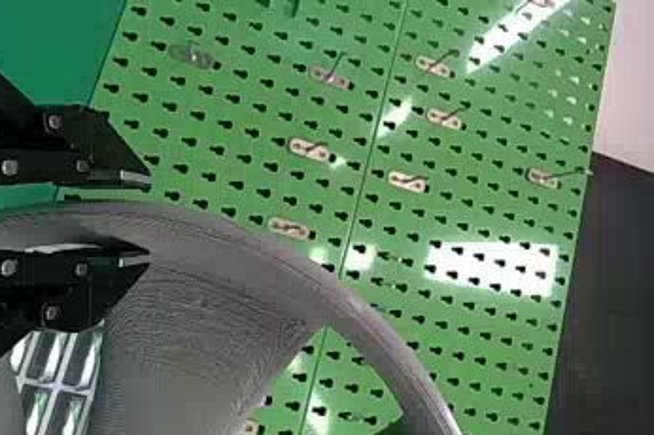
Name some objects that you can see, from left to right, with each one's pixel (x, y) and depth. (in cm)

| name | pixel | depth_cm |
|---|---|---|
| metal pegboard hook | [293, 229] | 72.6 |
| metal pegboard hook | [318, 152] | 74.6 |
| metal pegboard hook | [329, 76] | 76.4 |
| metal pegboard hook | [414, 184] | 78.3 |
| metal pegboard hook | [437, 65] | 81.7 |
| metal pegboard hook | [448, 120] | 81.1 |
| metal pegboard hook | [539, 176] | 84.6 |

